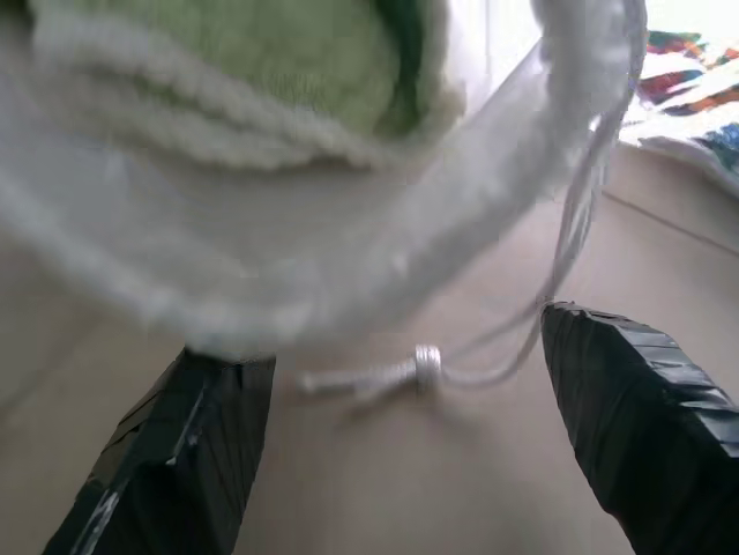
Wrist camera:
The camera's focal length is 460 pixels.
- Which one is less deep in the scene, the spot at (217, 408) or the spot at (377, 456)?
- the spot at (217, 408)
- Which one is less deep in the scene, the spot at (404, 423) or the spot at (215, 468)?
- the spot at (215, 468)
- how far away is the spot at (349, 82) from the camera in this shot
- 117 mm
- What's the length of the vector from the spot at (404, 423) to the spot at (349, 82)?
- 85 mm
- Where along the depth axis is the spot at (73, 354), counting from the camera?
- 97 mm
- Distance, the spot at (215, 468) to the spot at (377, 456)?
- 43 mm
